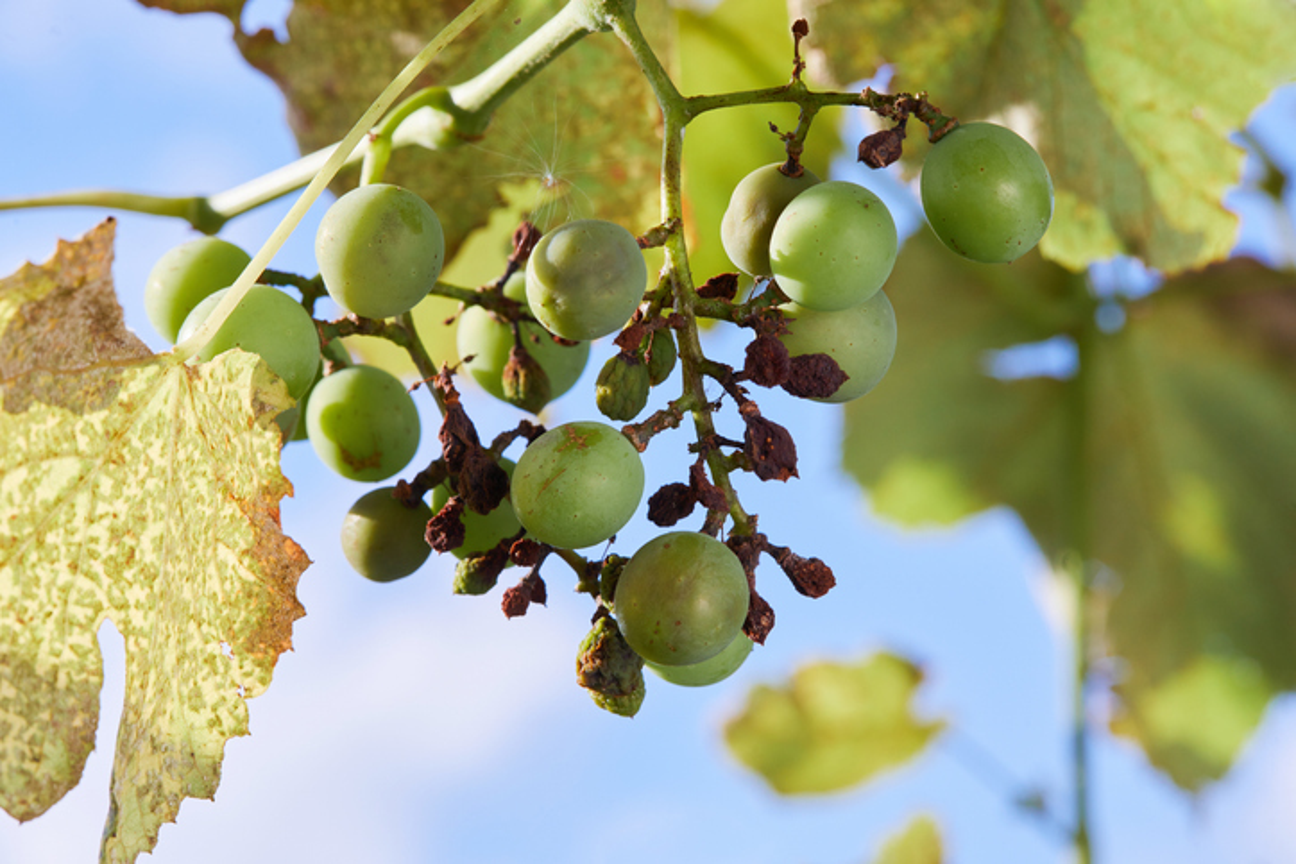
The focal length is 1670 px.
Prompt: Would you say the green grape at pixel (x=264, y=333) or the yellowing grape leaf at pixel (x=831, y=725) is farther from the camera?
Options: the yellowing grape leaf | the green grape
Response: the yellowing grape leaf

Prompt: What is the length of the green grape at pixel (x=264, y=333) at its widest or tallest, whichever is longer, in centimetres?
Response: 1.5 centimeters

